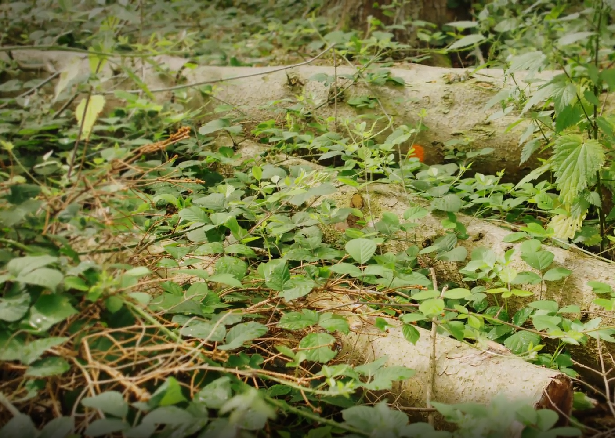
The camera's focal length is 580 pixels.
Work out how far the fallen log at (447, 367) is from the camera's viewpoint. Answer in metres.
0.90
